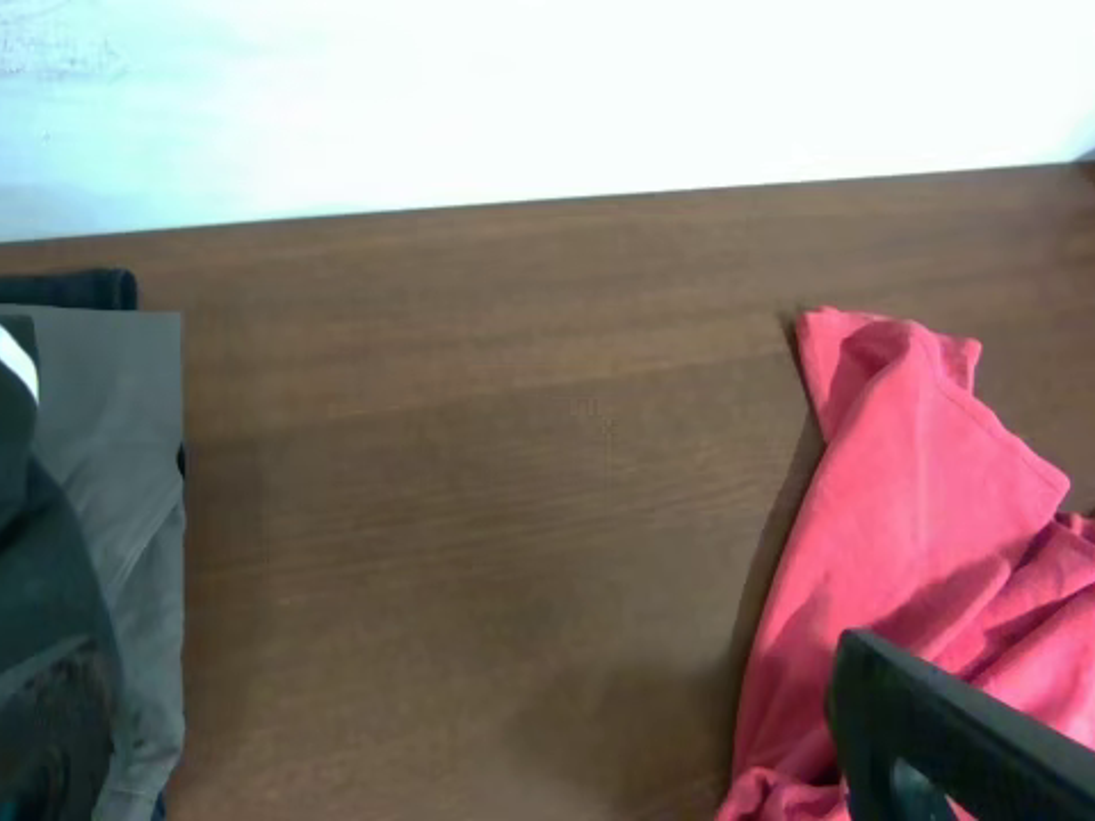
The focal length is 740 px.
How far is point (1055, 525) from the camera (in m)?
0.47
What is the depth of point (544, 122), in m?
0.47
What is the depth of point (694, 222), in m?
0.56
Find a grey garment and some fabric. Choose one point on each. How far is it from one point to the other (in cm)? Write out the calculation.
Grey garment: at (110, 418), depth ≈ 33.2 cm
Fabric: at (1043, 600), depth ≈ 42.7 cm
Gap in the image plane ≈ 50.7 cm
Depth gap = 42.7 - 33.2 = 9.5 cm
Straight-line distance = sqrt(gap in the image plane^2 + depth gap^2) = sqrt(50.7^2 + 9.5^2) = 51.6 cm
